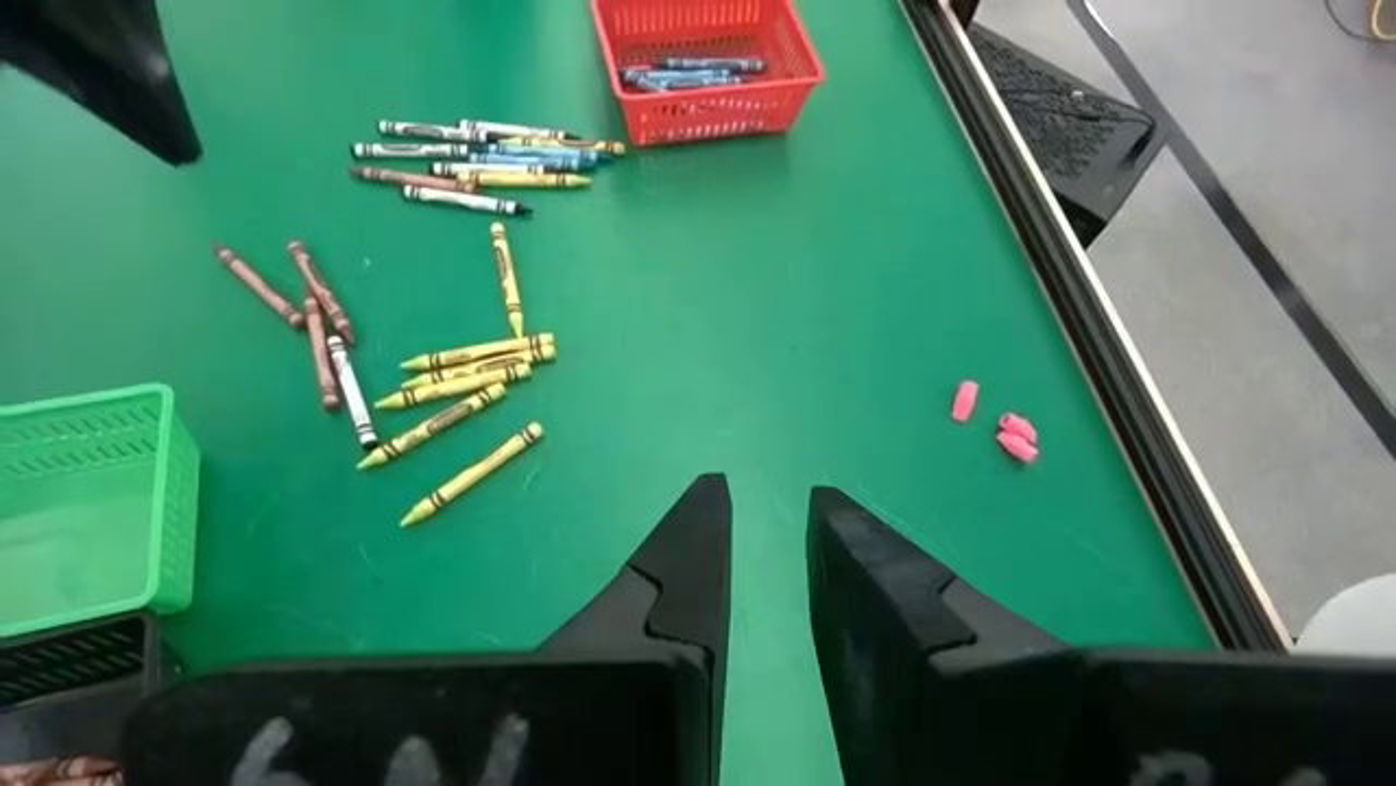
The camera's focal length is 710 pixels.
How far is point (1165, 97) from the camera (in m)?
2.069
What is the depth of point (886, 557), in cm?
7.9
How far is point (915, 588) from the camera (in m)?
0.071
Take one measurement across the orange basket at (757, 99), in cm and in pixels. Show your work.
Real size ≈ 17.2 cm
Edge pixels: (609, 73), (823, 73)
Apparent size = 823 − 609 = 214 px
